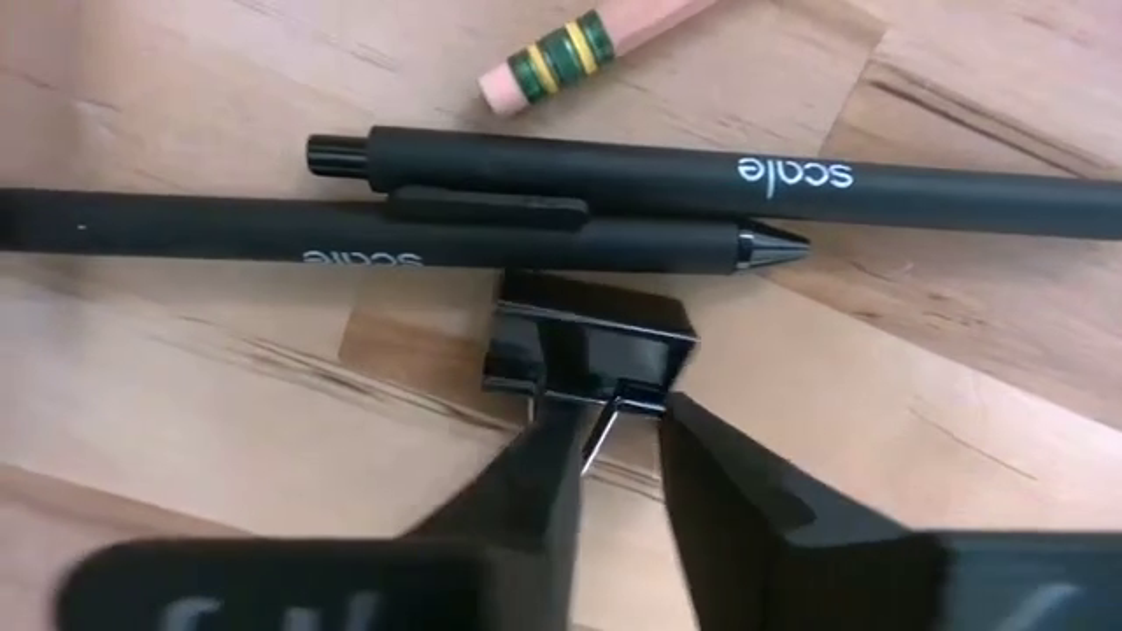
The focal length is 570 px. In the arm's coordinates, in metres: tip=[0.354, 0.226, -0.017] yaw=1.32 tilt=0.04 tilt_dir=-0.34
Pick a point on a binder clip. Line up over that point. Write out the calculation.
Binder clip: at (591, 344)
Where the gripper would land: (627, 415)
Offset right in the image: about -0.008 m
Offset up in the image: about 0.018 m
Image right, in the arm's axes = (cos(yaw), sin(yaw)) = (cos(1.32), sin(1.32)) = (0.248, 0.969)
Image up, in the arm's axes = (-sin(yaw), cos(yaw)) = (-0.969, 0.248)
Move = offset right * image right + offset up * image up = -0.008 * (0.248, 0.969) + 0.018 * (-0.969, 0.248) = (-0.019, -0.003) m
Goal = tip + move = (0.354, 0.226) + (-0.019, -0.003) = (0.335, 0.223) m
Distance to move = sqrt((-0.019)^2 + (-0.003)^2) = 0.019 m
Lined up to begin with (within 0.02 m)? 0.019 < 0.02, so yes
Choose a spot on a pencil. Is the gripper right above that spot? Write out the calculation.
Pencil: at (570, 58)
Where the gripper would land: (627, 415)
Offset right in the image: about -0.011 m
Offset up in the image: about 0.061 m
Image right, in the arm's axes = (cos(yaw), sin(yaw)) = (cos(1.32), sin(1.32)) = (0.248, 0.969)
Image up, in the arm's axes = (-sin(yaw), cos(yaw)) = (-0.969, 0.248)
Move = offset right * image right + offset up * image up = -0.011 * (0.248, 0.969) + 0.061 * (-0.969, 0.248) = (-0.062, 0.004) m
Goal = tip + move = (0.354, 0.226) + (-0.062, 0.004) = (0.292, 0.230) m
Distance to move = sqrt((-0.062)^2 + 0.004^2) = 0.062 m
Lined up (within 0.02 m)? 0.062 >= 0.02, so no
